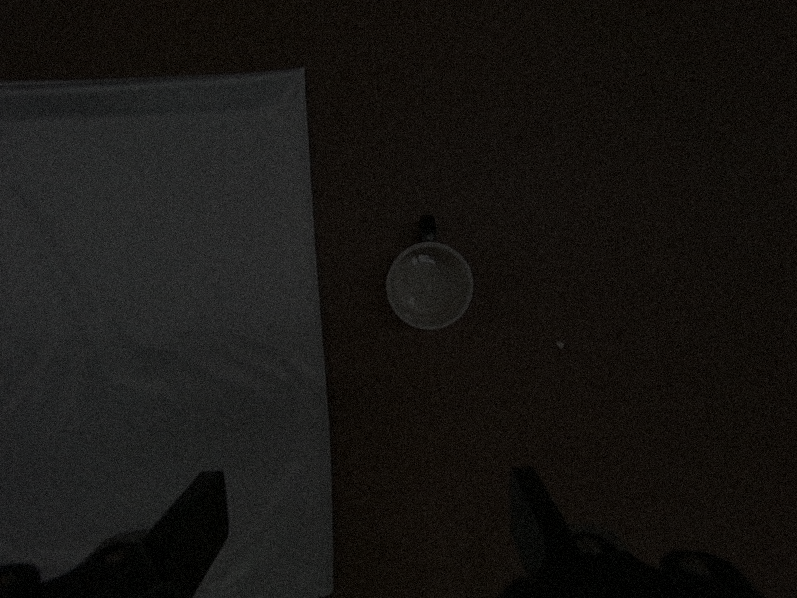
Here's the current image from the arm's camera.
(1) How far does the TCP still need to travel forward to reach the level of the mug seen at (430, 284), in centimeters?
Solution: The approach depth from the fingertips to the mug seen at (430, 284) is about 44.0cm.
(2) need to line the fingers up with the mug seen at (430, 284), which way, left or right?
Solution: Aligning the TCP with the mug seen at (430, 284) requires a shift to the right.
